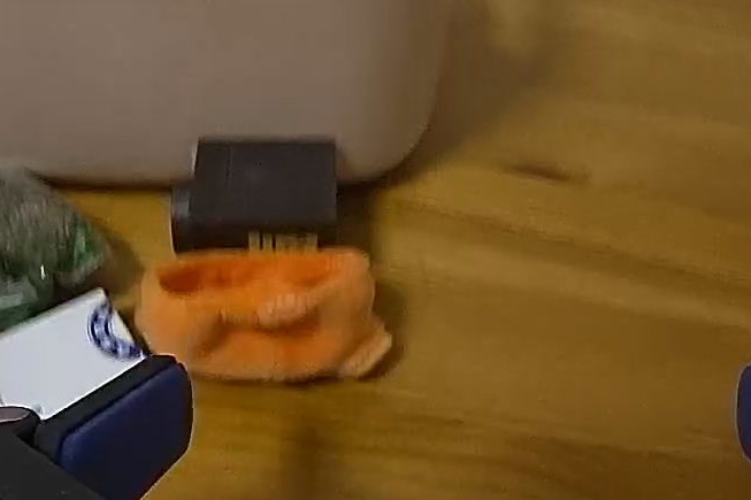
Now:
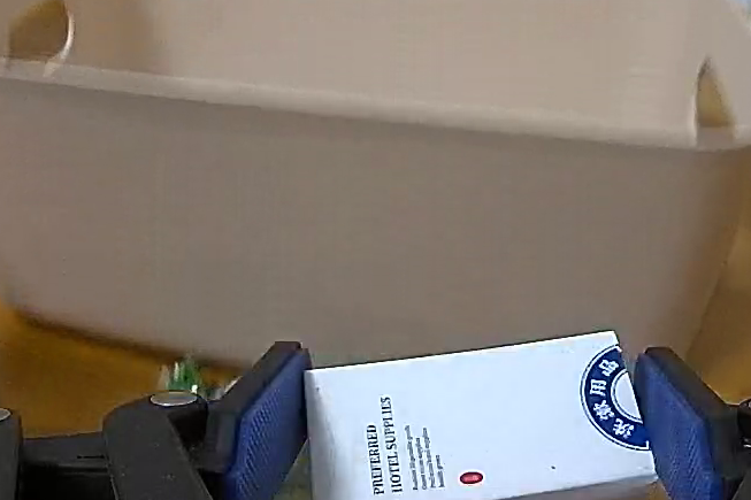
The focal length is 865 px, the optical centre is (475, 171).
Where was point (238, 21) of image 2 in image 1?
out of view
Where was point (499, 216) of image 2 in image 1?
out of view
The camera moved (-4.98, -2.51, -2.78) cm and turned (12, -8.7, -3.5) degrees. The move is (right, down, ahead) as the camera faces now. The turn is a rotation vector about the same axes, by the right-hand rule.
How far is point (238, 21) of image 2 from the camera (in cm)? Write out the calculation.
In image 1: out of view, so can't triangulate
Depth by eye ≈ 42.1 cm
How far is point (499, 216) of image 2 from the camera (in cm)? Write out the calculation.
In image 1: out of view, so can't triangulate
Depth by eye ≈ 23.6 cm
